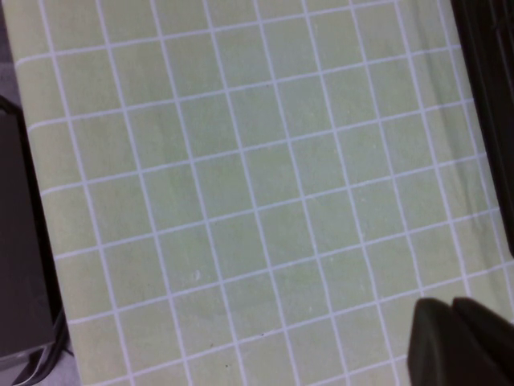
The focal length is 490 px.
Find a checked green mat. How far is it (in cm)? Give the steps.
Pixel: (241, 201)
Endpoints: (41, 193), (495, 193)
Size in the image = 495 − 41 = 454 px
Physical size ≈ 38.0 cm
Distance = focal length × physical size ÷ size in the image = 490 × 38.0 ÷ 454 = 41.0 cm
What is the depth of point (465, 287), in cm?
42.7
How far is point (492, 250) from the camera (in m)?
0.43
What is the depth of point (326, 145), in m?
0.41
